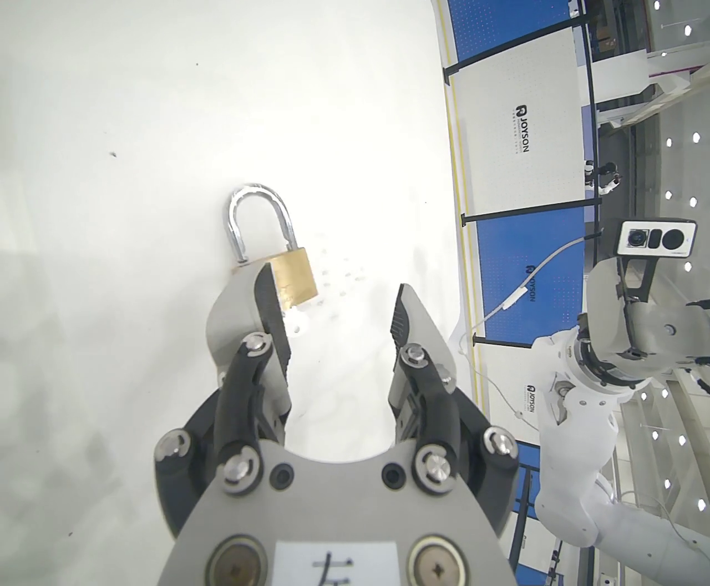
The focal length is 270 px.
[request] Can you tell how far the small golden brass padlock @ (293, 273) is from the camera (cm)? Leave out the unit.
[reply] 16.0
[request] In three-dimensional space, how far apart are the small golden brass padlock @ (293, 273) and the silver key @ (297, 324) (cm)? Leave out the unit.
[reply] 4.9
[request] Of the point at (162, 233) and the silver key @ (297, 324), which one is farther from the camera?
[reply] silver key @ (297, 324)
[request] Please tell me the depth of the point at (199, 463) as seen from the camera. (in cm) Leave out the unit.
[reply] 6.7
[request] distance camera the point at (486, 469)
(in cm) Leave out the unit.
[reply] 6.4
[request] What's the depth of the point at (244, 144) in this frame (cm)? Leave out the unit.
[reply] 15.4
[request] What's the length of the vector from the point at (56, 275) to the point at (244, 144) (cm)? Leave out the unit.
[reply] 11.3
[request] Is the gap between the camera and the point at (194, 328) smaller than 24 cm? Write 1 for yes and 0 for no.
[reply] 1
